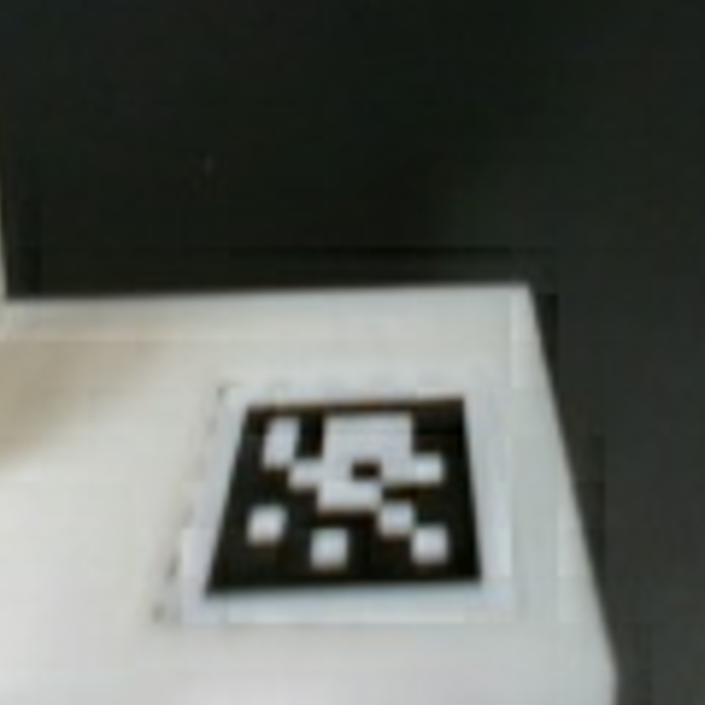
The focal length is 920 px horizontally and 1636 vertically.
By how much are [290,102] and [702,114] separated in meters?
0.053

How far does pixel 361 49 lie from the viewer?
4.61 inches

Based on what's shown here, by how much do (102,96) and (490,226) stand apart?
50 millimetres

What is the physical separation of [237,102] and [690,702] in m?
0.079

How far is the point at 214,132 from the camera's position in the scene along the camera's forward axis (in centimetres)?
12.0

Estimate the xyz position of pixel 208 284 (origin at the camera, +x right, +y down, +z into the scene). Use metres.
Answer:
(-0.019, -0.005, 0.124)

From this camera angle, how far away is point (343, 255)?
0.401 ft

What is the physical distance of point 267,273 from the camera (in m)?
0.123

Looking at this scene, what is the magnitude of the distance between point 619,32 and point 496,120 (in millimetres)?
17

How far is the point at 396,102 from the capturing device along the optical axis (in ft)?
0.387

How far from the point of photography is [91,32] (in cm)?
11.9

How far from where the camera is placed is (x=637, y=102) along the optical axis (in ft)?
0.381

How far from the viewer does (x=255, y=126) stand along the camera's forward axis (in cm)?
12.0

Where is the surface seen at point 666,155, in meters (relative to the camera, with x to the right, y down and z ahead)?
(0.041, -0.014, 0.117)

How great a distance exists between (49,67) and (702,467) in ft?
0.298

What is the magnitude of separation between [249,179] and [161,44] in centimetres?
1.4

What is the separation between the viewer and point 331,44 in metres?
0.117

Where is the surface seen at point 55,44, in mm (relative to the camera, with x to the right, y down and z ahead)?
(-37, -22, 120)
